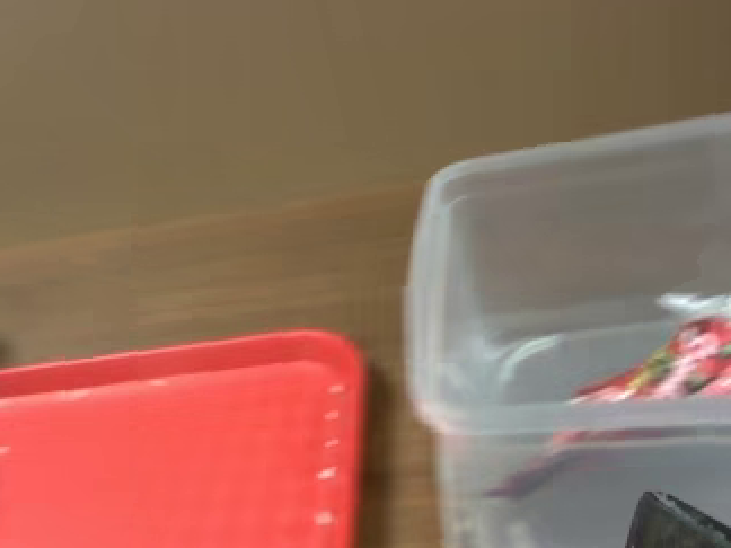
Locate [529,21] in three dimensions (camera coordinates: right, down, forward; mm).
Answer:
(118, -185, 548)

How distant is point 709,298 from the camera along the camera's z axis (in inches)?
15.15

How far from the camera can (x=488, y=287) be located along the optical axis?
1.294ft

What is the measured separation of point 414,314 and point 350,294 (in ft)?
0.73

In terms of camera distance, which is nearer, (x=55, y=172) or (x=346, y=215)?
(x=346, y=215)

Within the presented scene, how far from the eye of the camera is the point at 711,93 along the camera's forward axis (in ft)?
1.85

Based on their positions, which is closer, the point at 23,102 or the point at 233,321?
the point at 233,321

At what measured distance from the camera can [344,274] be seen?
0.51m

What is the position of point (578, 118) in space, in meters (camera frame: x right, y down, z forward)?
(0.161, -0.120, 0.583)

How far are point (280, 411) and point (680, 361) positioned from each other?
0.636 feet

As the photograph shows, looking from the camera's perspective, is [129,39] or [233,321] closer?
[233,321]

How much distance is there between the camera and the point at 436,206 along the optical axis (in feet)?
1.11

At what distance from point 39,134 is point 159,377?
31.9cm

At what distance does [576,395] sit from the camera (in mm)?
341

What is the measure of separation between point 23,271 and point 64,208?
0.238ft

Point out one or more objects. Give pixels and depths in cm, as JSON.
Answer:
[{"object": "red tray", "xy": [150, 485], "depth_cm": 36.5}, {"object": "tub", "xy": [644, 373], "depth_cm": 33.6}]

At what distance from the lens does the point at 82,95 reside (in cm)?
61.1

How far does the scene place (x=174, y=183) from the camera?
64.8 cm
